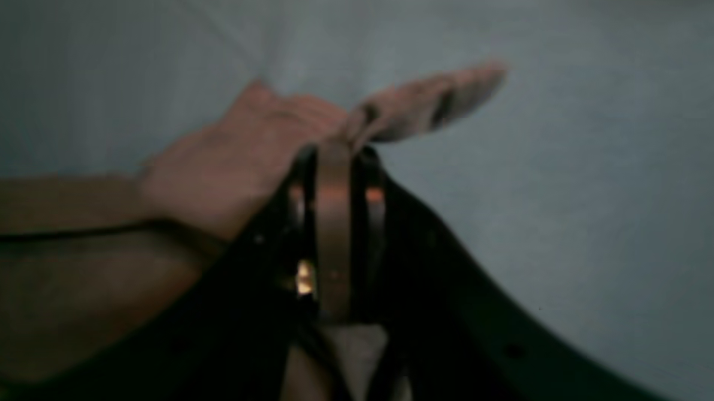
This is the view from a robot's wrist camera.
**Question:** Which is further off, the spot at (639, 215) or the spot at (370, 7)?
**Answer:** the spot at (370, 7)

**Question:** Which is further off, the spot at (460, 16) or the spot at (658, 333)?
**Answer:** the spot at (460, 16)

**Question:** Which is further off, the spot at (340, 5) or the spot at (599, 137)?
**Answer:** the spot at (340, 5)

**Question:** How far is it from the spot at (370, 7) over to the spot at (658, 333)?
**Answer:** 0.201 meters

